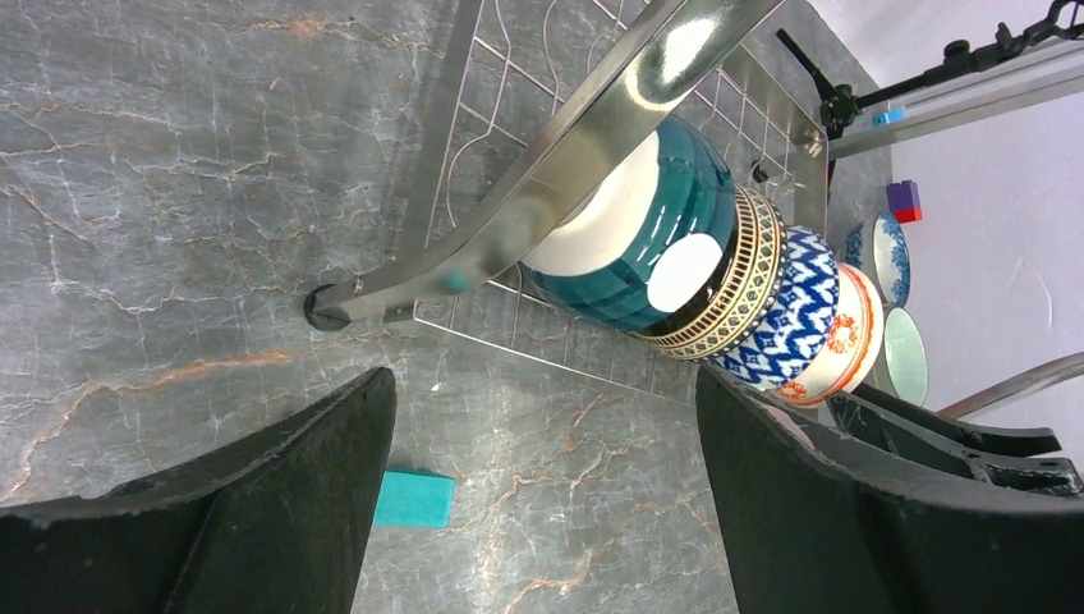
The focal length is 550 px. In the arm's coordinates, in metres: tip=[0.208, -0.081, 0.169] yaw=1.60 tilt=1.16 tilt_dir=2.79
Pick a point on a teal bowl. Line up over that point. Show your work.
Teal bowl: pixel (627, 261)
Where the gripper would land: (333, 383)
Gap right in the image: about 0.080 m
Gap up in the image: about 0.050 m
Image right, in the arm's axes = (cos(yaw), sin(yaw)) = (cos(1.60), sin(1.60)) = (-0.029, 1.000)
Image up, in the arm's axes = (-sin(yaw), cos(yaw)) = (-1.000, -0.029)
Move = gap right * image right + gap up * image up = 0.080 * (-0.029, 1.000) + 0.050 * (-1.000, -0.029) = (-0.052, 0.079) m
Goal = tip + move = (0.208, -0.081) + (-0.052, 0.079) = (0.156, -0.002) m
Distance to move = sqrt((-0.052)^2 + 0.079^2) = 0.095 m
Lined up before moving (within 0.02 m)? 0.095 >= 0.02, so no
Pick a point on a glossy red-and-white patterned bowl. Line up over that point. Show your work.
Glossy red-and-white patterned bowl: pixel (841, 365)
Where the gripper would land: (333, 383)
Gap right in the image: about 0.291 m
Gap up in the image: about 0.008 m
Image right, in the arm's axes = (cos(yaw), sin(yaw)) = (cos(1.60), sin(1.60)) = (-0.029, 1.000)
Image up, in the arm's axes = (-sin(yaw), cos(yaw)) = (-1.000, -0.029)
Move = gap right * image right + gap up * image up = 0.291 * (-0.029, 1.000) + 0.008 * (-1.000, -0.029) = (-0.016, 0.291) m
Goal = tip + move = (0.208, -0.081) + (-0.016, 0.291) = (0.192, 0.210) m
Distance to move = sqrt((-0.016)^2 + 0.291^2) = 0.291 m
Lined up before moving (within 0.02 m)? 0.291 >= 0.02, so no
